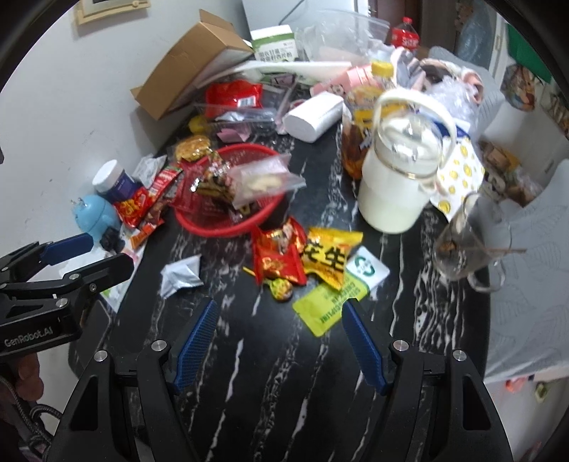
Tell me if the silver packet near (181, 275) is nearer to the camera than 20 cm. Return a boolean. False
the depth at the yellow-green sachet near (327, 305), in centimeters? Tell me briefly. The camera is separated from the yellow-green sachet near (327, 305) by 25.6 cm.
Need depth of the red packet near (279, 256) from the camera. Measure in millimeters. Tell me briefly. The distance between the lens and the red packet near (279, 256) is 266 mm.
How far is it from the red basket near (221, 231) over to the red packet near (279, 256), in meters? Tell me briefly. From the red basket near (221, 231) to the red packet near (279, 256) it is 0.079 m.
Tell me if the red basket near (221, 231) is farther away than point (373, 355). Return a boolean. True
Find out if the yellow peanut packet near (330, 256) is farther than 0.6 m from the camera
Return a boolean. False
